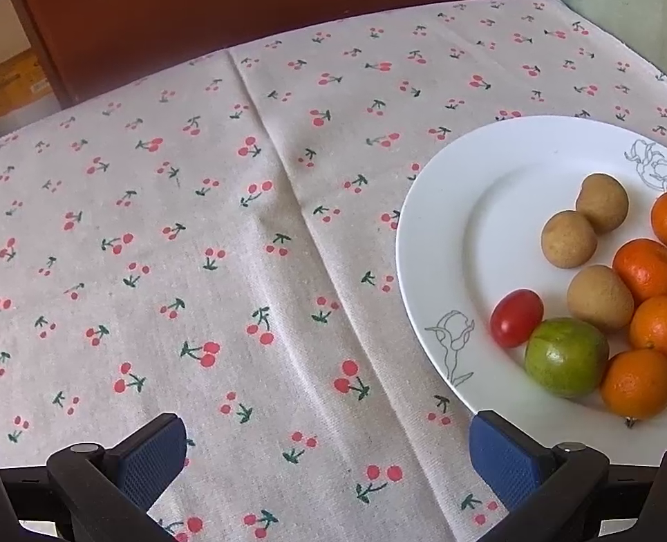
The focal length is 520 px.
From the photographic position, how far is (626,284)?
19.5 centimetres

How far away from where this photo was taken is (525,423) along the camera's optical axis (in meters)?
0.172

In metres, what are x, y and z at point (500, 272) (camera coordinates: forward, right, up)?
(0.221, 0.074, 0.000)

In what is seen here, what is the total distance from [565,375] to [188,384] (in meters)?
0.149

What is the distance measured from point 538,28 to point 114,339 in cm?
36.7

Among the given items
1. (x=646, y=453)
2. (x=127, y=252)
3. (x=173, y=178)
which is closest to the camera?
(x=646, y=453)

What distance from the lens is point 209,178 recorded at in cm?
27.7

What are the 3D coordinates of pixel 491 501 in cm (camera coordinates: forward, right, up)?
(16.6, 5.7, -8.2)

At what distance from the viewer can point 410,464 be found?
181 mm

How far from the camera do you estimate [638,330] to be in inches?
7.06

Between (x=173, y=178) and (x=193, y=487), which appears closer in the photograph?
(x=193, y=487)

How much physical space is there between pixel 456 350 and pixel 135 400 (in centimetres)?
13.4

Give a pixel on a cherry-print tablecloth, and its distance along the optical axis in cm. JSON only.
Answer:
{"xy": [162, 247], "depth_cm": 24.9}

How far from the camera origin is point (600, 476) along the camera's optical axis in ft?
0.268

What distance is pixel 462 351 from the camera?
7.56 inches

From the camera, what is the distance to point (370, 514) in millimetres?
171

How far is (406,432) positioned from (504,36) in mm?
301

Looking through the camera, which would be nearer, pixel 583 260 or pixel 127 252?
pixel 583 260

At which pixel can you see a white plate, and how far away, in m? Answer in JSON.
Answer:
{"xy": [459, 231], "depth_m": 0.231}
